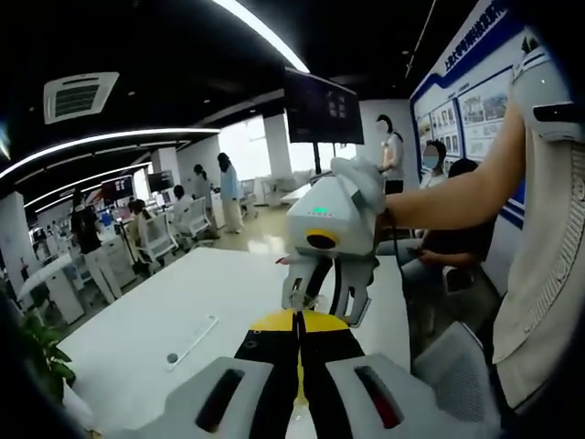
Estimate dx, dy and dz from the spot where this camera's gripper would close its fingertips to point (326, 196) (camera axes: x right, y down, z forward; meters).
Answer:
(0.026, -0.068, 0.022)

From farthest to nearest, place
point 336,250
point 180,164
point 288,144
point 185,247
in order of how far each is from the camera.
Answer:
point 180,164, point 288,144, point 185,247, point 336,250

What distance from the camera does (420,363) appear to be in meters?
0.269

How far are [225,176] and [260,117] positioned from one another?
8.590 feet

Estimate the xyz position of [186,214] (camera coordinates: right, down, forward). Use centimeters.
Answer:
(-173.0, -8.3, 269.7)

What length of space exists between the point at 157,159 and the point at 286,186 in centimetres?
462.7

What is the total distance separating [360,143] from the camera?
1.068 m

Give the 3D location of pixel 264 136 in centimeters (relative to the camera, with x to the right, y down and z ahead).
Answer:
(-89.7, -235.4, 510.6)

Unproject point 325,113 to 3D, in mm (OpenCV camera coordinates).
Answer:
(144, -512, 833)

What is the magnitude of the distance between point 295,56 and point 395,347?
276.4 cm

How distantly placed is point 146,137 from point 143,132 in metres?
1.290

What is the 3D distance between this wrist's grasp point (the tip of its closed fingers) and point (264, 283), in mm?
651

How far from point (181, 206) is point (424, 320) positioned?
3.385 m

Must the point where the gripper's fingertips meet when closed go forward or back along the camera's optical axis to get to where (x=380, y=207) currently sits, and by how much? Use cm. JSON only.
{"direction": "forward", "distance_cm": 1.9}

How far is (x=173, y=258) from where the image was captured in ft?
9.096

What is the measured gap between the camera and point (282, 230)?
3620 mm

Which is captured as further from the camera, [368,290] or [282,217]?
[282,217]

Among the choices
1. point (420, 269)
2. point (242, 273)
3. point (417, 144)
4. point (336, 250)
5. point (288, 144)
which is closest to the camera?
point (336, 250)

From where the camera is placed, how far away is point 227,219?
3.694m

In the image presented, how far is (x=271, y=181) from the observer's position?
5.169 m

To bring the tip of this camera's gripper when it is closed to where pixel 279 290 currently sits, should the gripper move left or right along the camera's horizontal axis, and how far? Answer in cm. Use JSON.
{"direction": "left", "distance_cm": 6.0}

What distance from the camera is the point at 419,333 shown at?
97.8cm

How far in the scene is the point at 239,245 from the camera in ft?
10.570

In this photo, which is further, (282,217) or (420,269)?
(282,217)

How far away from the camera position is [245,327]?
508 millimetres

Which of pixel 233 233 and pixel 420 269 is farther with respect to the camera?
pixel 233 233

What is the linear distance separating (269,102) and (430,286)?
477.0 centimetres
